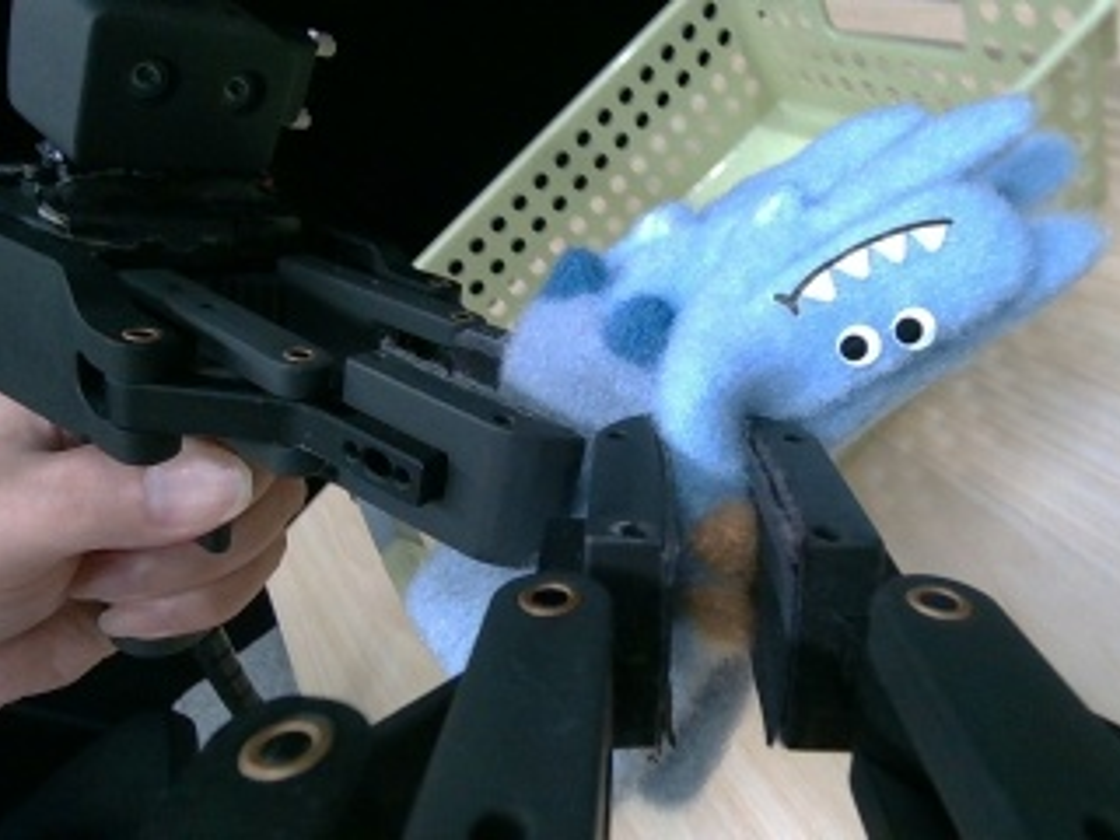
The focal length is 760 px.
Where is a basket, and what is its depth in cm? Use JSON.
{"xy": [743, 75], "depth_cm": 40.2}
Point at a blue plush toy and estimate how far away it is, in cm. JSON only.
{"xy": [785, 306], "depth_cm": 9.5}
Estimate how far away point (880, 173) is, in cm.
10.0
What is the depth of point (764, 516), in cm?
8.3
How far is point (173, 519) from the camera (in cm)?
13.8
